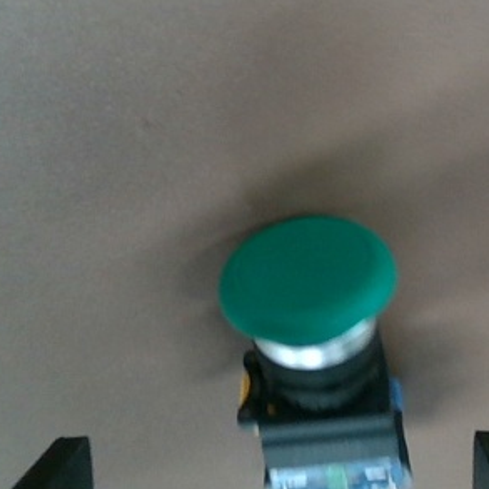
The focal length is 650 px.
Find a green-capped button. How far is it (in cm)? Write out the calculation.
Location: (312, 276)
Endpoints: (228, 318), (382, 241)
Apparent size = sqrt((382 - 228)^2 + (318 - 241)^2) = 172 px
Physical size: about 3.7 cm
Depth = focal length * physical size / apparent size = 650 * 3.7 / 172 = 14.0 cm
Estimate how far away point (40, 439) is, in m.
0.187
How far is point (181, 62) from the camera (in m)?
0.135
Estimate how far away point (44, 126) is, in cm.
14.1
